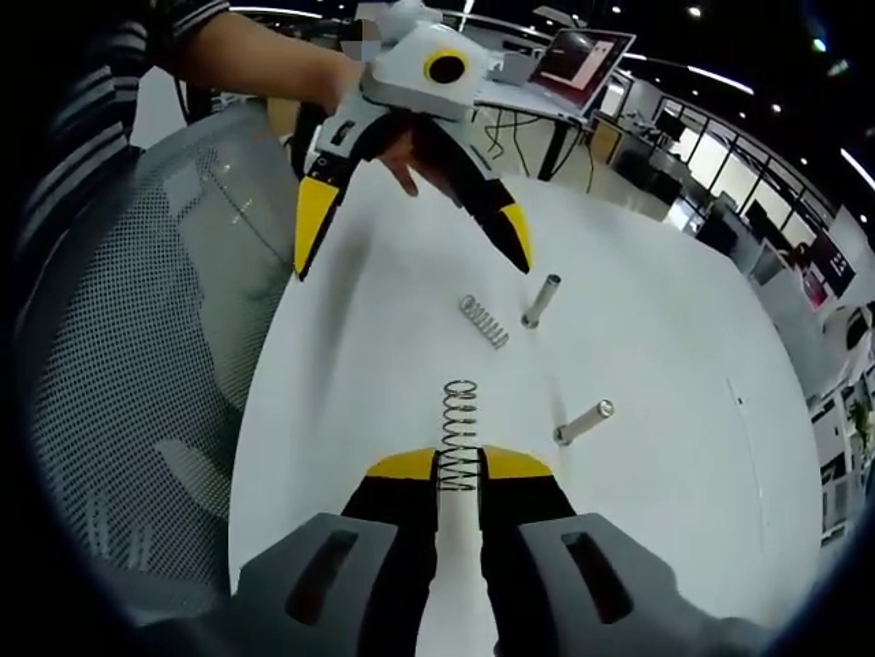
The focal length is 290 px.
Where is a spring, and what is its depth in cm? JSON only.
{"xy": [490, 329], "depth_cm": 24.2}
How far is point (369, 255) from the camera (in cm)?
28.3
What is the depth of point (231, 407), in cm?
17.9
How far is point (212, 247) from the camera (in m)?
0.179
